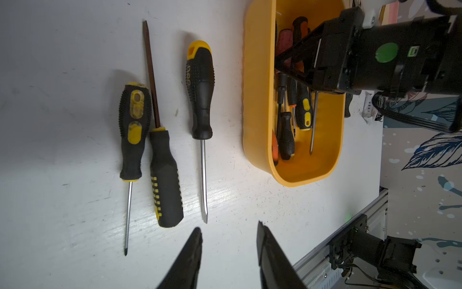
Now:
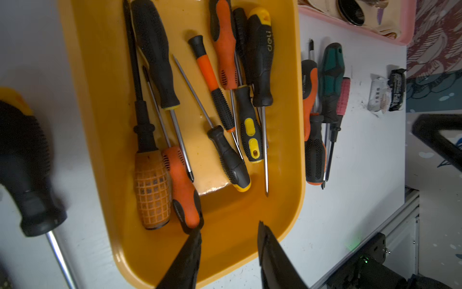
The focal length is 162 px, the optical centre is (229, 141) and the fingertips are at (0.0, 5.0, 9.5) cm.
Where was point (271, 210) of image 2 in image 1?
[315, 162]
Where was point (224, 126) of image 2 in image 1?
[290, 102]
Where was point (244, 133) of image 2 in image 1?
[302, 108]
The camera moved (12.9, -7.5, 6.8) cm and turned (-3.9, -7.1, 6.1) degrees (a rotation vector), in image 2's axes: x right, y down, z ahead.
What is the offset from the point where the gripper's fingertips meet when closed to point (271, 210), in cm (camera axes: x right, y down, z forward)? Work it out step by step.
Match in image 1: (315, 162)
Lens distortion: small
Without the rotation = (315, 162) rotated by (3.9, 7.1, -6.1) degrees = (343, 141)
Parallax in x = 343 - 271 = 72 px
Pixels from centre = 343 - 229 = 114 px
Depth = (focal length * move right - pixels from centre * move ahead) / parallax = (162 * 12.9 - 114 * 6.8) / 72 = (2089.8 - 775.2) / 72 = 1314.6 / 72 = 18.3 cm
Right of the camera: about 4.7 cm
Down from the camera: about 7.3 cm
Offset = (right, down, depth) - fingertips = (4.7, 7.3, 18.3) - (0.0, 5.0, 9.5) = (4.7, 2.3, 8.8) cm
Between the fingers? no
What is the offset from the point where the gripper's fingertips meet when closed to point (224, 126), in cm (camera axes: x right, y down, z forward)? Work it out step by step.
Match in image 1: (290, 102)
Lens distortion: small
Without the rotation = (290, 102) rotated by (3.9, 7.1, -6.1) degrees = (310, 80)
Parallax in x = 310 - 224 = 86 px
Pixels from centre = 310 - 229 = 81 px
Depth = (focal length * move right - pixels from centre * move ahead) / parallax = (162 * 12.9 - 81 * 6.8) / 86 = (2089.8 - 550.8) / 86 = 1539 / 86 = 17.9 cm
Right of the camera = (x - centre x) * depth / focal length = (224 - 229) * 17.9 / 162 = -0.6 cm
Down from the camera = (y - centre y) * depth / focal length = (126 - 141) * 17.9 / 162 = -1.7 cm
Offset = (right, down, depth) - fingertips = (-0.6, -1.7, 17.9) - (0.0, 5.0, 9.5) = (-0.6, -6.7, 8.4) cm
Between the fingers? no
